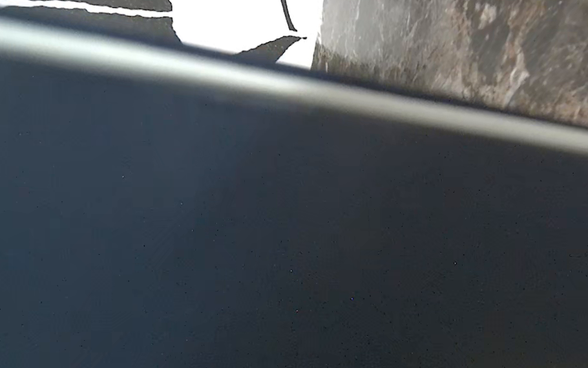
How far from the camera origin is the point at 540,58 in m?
0.150

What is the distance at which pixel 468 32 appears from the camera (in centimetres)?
18.6

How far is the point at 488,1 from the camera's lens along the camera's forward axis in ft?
0.570

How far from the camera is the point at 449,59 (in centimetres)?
19.9

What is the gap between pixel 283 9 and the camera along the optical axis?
360mm

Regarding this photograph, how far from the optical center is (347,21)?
299mm

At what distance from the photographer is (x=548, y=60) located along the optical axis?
0.146 m

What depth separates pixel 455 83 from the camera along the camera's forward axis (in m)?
0.196
